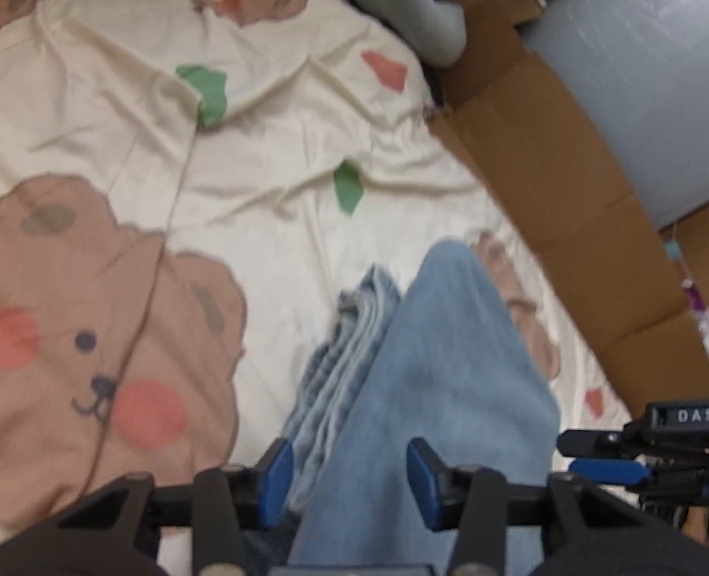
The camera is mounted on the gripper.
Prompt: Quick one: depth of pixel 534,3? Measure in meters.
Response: approximately 0.564 meters

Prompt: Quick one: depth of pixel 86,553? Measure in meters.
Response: approximately 0.053 meters

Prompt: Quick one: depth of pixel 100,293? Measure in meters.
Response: approximately 0.196 meters

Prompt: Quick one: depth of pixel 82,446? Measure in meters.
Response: approximately 0.156 meters

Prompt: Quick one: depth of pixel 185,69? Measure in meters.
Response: approximately 0.292 meters

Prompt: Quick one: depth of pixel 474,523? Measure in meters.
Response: approximately 0.072 meters

